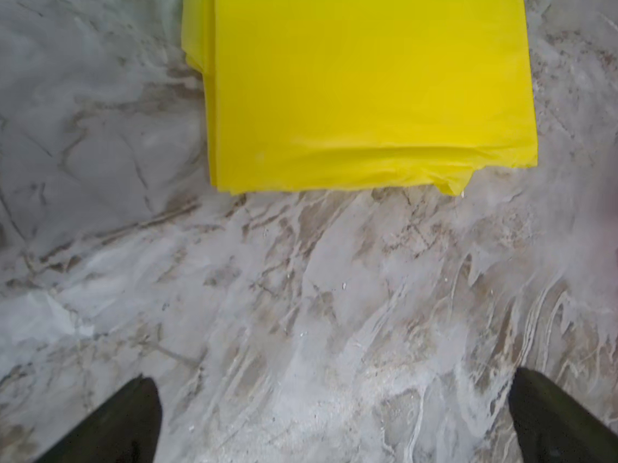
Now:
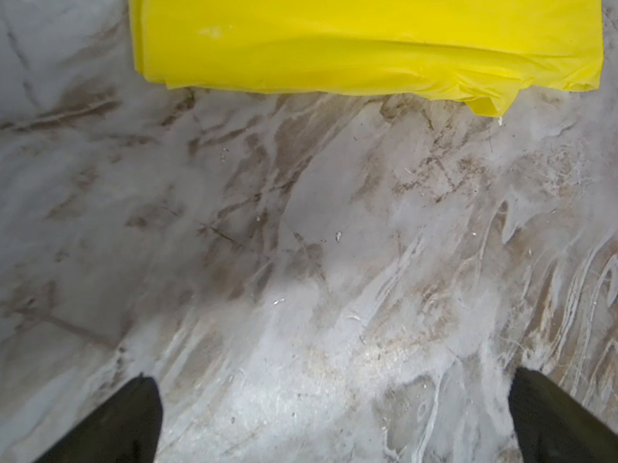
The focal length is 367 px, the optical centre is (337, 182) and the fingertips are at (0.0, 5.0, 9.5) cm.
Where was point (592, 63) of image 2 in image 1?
[528, 150]
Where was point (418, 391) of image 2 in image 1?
[407, 401]
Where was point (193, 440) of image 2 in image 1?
[247, 433]
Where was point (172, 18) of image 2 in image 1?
[235, 150]
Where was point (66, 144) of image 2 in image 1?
[168, 234]
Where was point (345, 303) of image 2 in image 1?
[350, 334]
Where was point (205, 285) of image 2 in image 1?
[254, 323]
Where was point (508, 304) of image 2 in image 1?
[476, 333]
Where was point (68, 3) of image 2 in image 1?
[170, 145]
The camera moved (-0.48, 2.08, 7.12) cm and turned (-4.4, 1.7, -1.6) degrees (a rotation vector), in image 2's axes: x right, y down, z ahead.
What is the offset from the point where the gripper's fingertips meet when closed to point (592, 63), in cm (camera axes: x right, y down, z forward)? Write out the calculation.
Same point in image 1: (528, 150)
Lens distortion: small
With the camera's turn undone = (528, 150) rotated by (4.4, -1.7, 1.6) degrees = (517, 127)
Shift in x = 517 - 592 = -75 px
Pixels from centre = 517 - 337 = 180 px
Depth = (focal length × move right - pixels from centre × move ahead) / shift = (367 × (-0.48) - 180 × 7.12) / (-75) = (-176.16 - 1281.6) / (-75) = -1457.76 / (-75) = 19.4 cm
Right of the camera ≈ 13.5 cm
Down from the camera ≈ -5.9 cm
From the fingertips = (right, down, depth) - fingertips = (13.5, -5.9, 19.4) - (0.0, 5.0, 9.5) = (13.5, -10.9, 9.9) cm
Is that point where the fingertips would close? no
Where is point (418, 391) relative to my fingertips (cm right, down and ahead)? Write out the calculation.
Same point in image 1: (407, 401)
Lens distortion: small
With the camera's turn undone = (407, 401) rotated by (4.4, -1.7, 1.6) degrees = (388, 365)
Shift in x = 388 - 418 = -30 px
Pixels from centre = 388 - 337 = 51 px
Depth = (focal length × move right - pixels from centre × move ahead) / shift = (367 × (-0.48) - 51 × 7.12) / (-30) = (-176.16 - 363.12) / (-30) = -539.28 / (-30) = 18.0 cm
Right of the camera ≈ 4.0 cm
Down from the camera ≈ 9.6 cm
From the fingertips = (right, down, depth) - fingertips = (4.0, 9.6, 18.0) - (0.0, 5.0, 9.5) = (4.0, 4.6, 8.5) cm
Is that point where the fingertips would close? no
